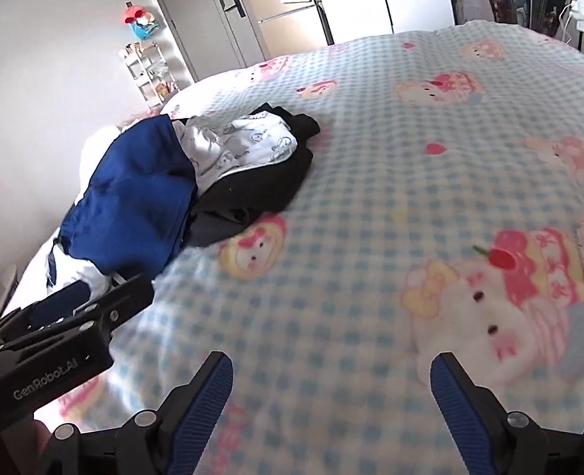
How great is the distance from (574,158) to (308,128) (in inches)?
19.04

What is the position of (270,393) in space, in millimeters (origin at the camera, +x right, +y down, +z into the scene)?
(-22, 136, 251)

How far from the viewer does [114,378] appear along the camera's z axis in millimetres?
312

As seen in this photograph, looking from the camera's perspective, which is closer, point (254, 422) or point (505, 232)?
point (254, 422)

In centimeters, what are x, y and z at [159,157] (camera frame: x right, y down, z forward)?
(-21.8, -13.4, 46.6)

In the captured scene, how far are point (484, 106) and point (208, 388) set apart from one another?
0.673 m

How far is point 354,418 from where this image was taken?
0.703 ft

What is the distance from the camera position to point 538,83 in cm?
49.4

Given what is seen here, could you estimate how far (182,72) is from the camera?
2563 millimetres

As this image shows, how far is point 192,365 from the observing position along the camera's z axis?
0.302 metres

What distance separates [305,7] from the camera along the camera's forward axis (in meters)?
1.669

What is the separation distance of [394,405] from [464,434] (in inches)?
6.70

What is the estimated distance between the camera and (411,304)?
273 millimetres

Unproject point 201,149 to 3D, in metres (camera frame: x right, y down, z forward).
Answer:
(-0.165, -0.160, 0.533)

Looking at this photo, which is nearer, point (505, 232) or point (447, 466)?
point (447, 466)

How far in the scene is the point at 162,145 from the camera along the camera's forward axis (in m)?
0.478

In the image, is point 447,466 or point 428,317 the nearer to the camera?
point 447,466

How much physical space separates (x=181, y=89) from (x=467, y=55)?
263.1 centimetres

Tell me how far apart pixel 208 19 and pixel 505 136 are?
2.802 meters

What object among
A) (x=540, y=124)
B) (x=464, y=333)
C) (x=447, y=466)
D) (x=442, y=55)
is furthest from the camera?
(x=442, y=55)

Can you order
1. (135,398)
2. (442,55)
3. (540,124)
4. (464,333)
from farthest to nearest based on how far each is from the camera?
(442,55)
(540,124)
(135,398)
(464,333)

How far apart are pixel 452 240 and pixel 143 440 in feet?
1.099

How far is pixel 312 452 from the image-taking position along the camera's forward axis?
0.671 feet
